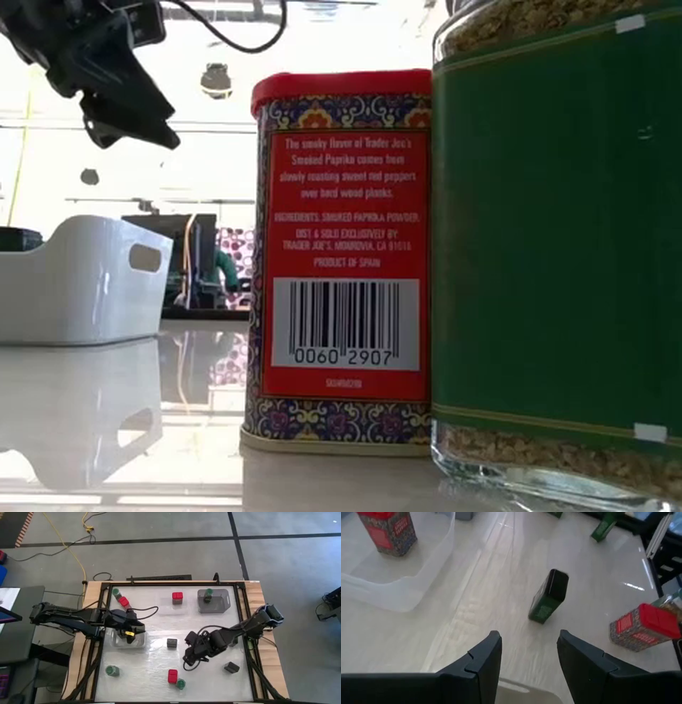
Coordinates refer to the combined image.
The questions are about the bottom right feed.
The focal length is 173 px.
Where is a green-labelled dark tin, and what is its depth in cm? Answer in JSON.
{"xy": [549, 596], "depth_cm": 25.2}
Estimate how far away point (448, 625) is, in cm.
28.2
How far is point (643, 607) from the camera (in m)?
0.285
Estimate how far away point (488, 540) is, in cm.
40.4
